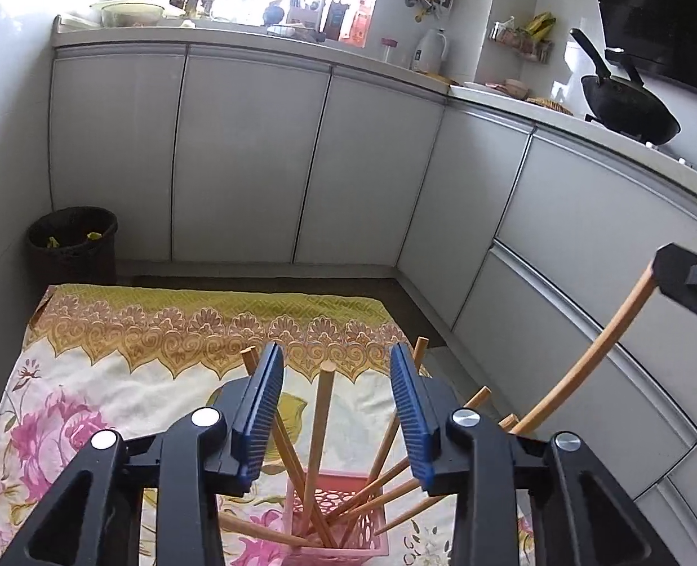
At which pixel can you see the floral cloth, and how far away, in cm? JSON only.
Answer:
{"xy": [76, 400], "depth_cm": 30.2}

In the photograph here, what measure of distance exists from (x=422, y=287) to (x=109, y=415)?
1.028m

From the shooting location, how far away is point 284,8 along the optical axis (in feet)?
3.630

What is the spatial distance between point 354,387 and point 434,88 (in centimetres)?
93.5

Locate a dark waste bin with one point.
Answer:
(73, 243)

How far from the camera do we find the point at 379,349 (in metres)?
0.540

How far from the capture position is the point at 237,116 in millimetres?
825

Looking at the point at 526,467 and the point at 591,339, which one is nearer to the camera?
the point at 526,467

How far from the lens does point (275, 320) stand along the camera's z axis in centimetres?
53.9

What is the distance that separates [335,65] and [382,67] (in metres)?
0.142

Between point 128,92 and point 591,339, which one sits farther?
point 128,92

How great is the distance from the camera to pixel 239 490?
0.215ft

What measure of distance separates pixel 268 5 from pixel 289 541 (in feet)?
5.382

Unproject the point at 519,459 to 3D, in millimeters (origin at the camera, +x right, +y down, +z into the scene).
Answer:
(41, 43, 68)

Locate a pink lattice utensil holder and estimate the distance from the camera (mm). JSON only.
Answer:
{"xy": [334, 542], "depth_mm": 246}

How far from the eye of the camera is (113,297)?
1.533 ft

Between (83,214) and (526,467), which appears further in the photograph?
(83,214)

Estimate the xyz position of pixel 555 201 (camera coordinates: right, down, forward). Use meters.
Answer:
(0.477, -0.182, 0.683)

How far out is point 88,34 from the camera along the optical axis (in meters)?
0.514

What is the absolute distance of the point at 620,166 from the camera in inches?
20.21
